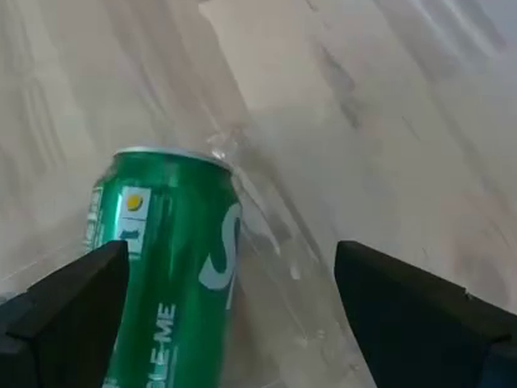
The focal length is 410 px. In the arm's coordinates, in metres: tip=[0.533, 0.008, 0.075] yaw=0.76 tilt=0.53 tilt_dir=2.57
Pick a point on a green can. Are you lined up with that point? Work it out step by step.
Green can: at (166, 206)
Going straight down, the gripper lands at: (248, 259)
Error right in the picture ≈ -0.022 m
Error up in the picture ≈ 0.016 m
Picture right, in the arm's axes = (cos(yaw), sin(yaw)) = (cos(0.76), sin(0.76)) = (0.725, 0.689)
Picture up, in the arm's axes = (-sin(yaw), cos(yaw)) = (-0.689, 0.725)
Move = error right · picture right + error up · picture up = -0.022 · (0.725, 0.689) + 0.016 · (-0.689, 0.725) = (-0.027, -0.004) m
New position = tip + move = (0.533, 0.008) + (-0.027, -0.004) = (0.506, 0.004) m
Length of the move = √((-0.027)² + (-0.004)²) = 0.027 m
Lined up (within 0.02 m)? 0.027 ≥ 0.02, so no
